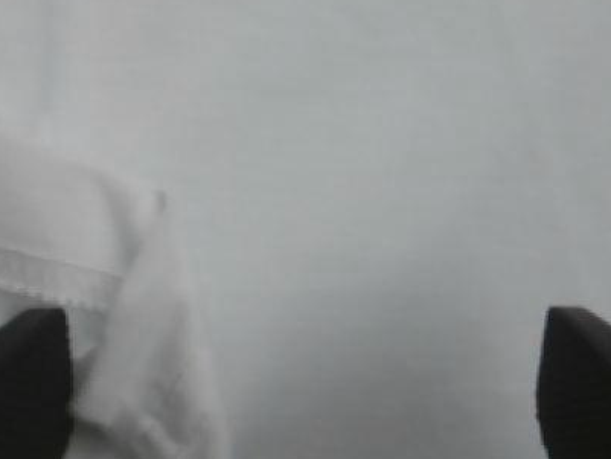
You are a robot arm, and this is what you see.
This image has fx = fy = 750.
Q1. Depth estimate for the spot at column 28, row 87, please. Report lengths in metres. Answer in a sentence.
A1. The depth of the spot at column 28, row 87 is 0.138 m.

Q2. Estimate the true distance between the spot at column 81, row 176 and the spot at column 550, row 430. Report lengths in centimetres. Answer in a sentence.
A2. The segment joining the spot at column 81, row 176 and the spot at column 550, row 430 has a length of 9.1 cm.

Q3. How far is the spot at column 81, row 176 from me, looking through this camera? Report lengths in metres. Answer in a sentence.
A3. The range from the camera to the spot at column 81, row 176 is 0.141 m.

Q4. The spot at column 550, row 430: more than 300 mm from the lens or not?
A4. no

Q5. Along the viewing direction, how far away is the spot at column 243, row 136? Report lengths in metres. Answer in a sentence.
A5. The distance from the camera to the spot at column 243, row 136 is 0.146 m.

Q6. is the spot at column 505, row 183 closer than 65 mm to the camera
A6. no

